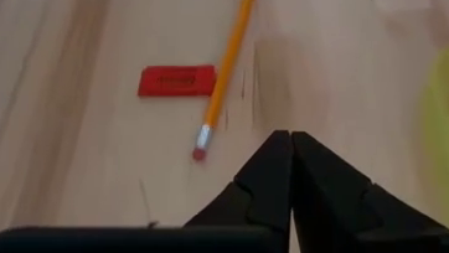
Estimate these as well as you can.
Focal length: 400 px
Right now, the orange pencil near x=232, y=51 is 7.2 inches from the gripper tips.
